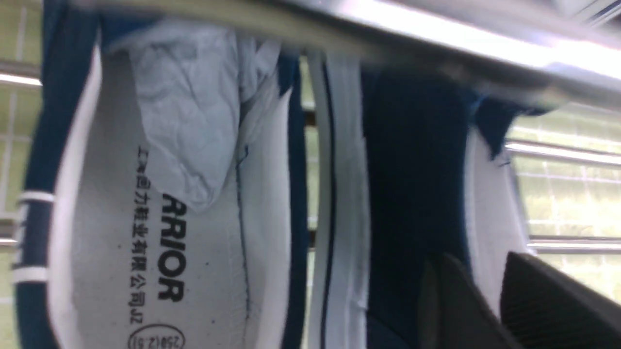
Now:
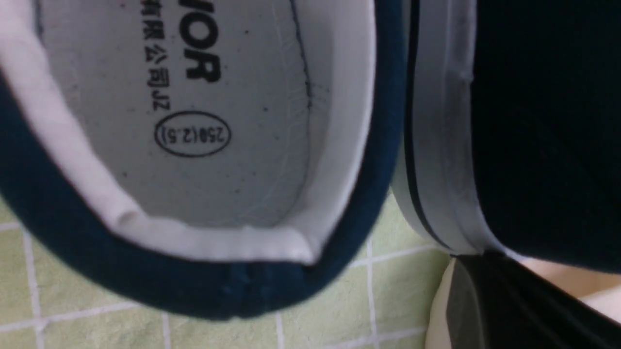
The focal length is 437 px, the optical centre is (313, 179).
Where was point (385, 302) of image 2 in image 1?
out of view
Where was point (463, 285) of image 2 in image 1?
on the gripper
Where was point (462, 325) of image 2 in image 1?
on the gripper
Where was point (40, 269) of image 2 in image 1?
out of view
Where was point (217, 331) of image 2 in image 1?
out of view
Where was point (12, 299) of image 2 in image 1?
out of view
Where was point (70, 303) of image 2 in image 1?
out of view
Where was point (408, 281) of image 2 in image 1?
out of view
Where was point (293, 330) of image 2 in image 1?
out of view
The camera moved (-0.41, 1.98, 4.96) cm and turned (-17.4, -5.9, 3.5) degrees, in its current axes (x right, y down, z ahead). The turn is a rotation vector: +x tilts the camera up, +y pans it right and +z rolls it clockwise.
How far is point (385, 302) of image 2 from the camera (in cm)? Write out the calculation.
In image 1: out of view, so can't triangulate
Depth ≈ 22.2 cm
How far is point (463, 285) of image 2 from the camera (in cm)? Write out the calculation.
In image 1: it moves with the camera, so can't triangulate
Depth ≈ 10.4 cm
